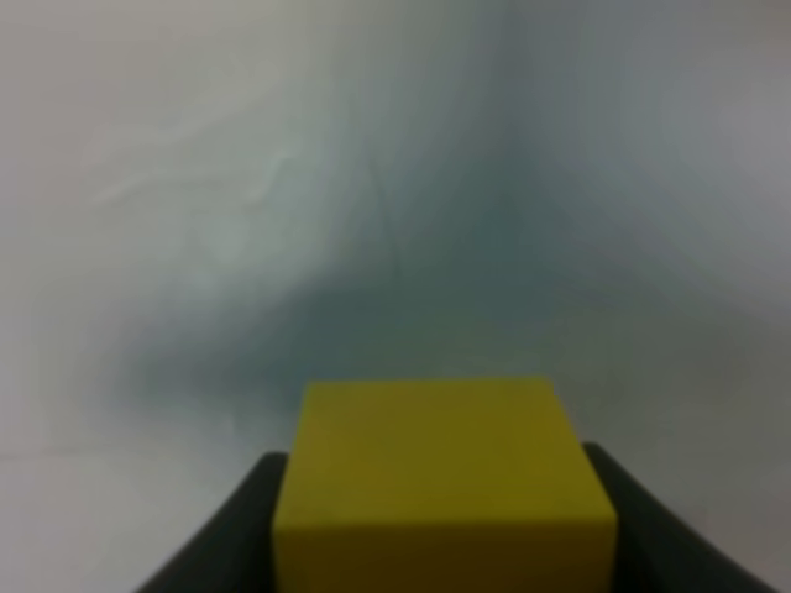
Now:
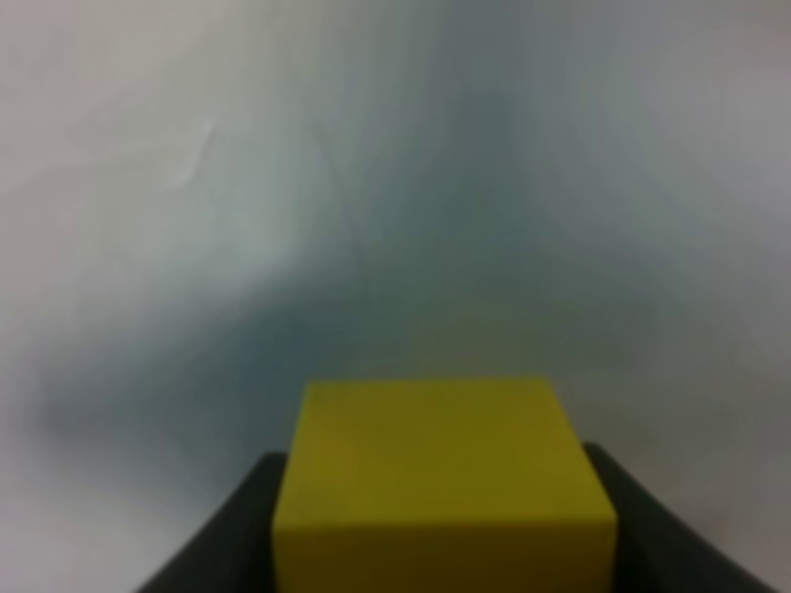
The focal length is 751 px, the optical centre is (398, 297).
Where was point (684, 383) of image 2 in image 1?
[668, 398]
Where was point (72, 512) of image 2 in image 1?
[137, 469]
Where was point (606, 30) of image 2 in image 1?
[619, 95]
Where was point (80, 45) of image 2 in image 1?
[185, 78]
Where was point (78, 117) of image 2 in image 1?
[177, 137]
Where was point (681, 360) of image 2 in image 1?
[667, 377]
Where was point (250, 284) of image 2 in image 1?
[305, 285]
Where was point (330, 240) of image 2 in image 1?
[376, 253]
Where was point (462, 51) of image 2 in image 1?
[499, 104]
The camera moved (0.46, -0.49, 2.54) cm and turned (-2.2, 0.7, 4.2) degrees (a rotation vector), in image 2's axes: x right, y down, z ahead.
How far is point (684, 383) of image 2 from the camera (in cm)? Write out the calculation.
Same point in image 1: (668, 398)
Lens distortion: small
Without the rotation = (668, 398) rotated by (2.2, -0.7, -4.2) degrees = (662, 349)
Parallax in y = 349 - 383 = -34 px
Pixels from centre = 349 - 297 = 52 px
Depth = (focal length * move down - pixels from centre * move ahead) / parallax = (751 * (-0.49) - 52 * 2.54) / (-34) = (-367.99 - 132.08) / (-34) = -500.07 / (-34) = 14.7 cm
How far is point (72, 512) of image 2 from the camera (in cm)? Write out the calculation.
Same point in image 1: (137, 469)
Lens distortion: small
Without the rotation = (137, 469) rotated by (2.2, -0.7, -4.2) degrees = (141, 458)
Parallax in x = 141 - 72 = 69 px
Pixels from centre = 141 - 398 = -257 px
Depth = (focal length * move right - pixels from centre * move ahead) / parallax = (751 * 0.46 - (-257) * 2.54) / 69 = (345.46 - (-652.78)) / 69 = 998.24 / 69 = 14.5 cm
